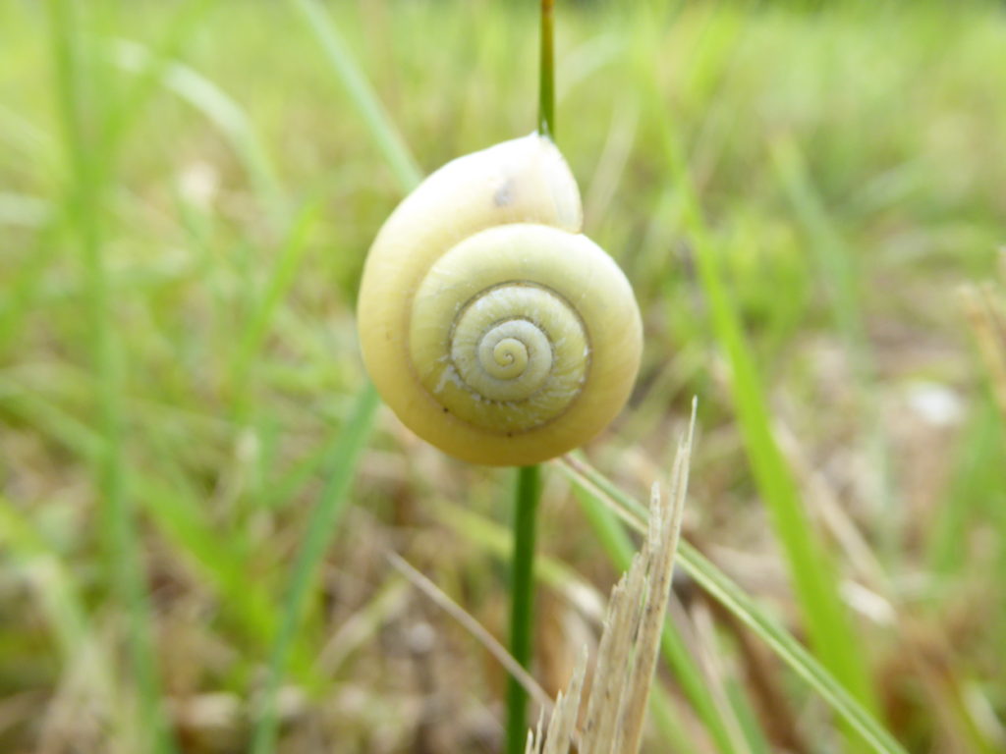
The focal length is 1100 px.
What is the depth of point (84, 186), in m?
0.109
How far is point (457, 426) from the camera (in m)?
0.077
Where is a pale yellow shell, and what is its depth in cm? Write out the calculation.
Location: (497, 311)
Opposite edges: (470, 155), (525, 462)
Span in the image = √((525 - 470)² + (462 - 155)²) = 312 px
Real span ≈ 2.2 cm
Depth = focal length · real span / span in the image = 1100 · 2.2 / 312 = 7.8 cm
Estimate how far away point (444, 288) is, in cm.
7.6
